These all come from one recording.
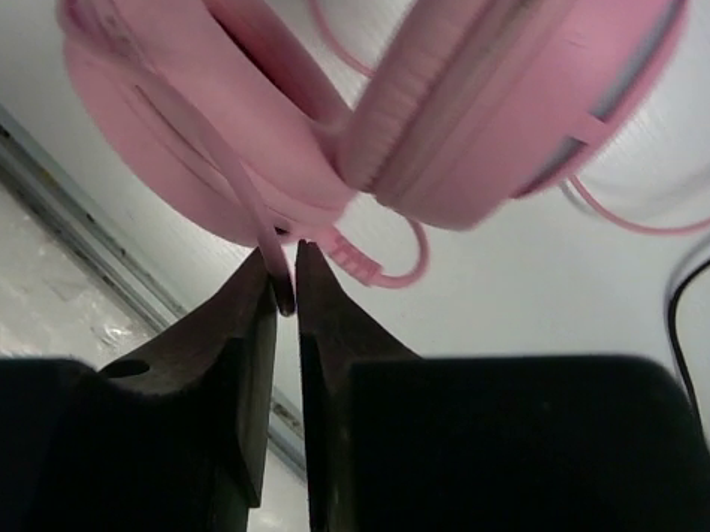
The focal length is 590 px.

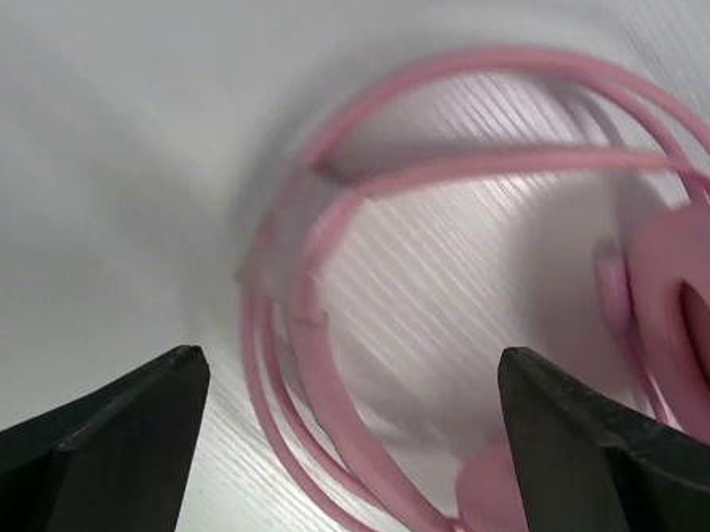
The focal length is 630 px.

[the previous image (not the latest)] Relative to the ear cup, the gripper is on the right.
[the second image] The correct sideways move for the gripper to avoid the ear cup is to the left.
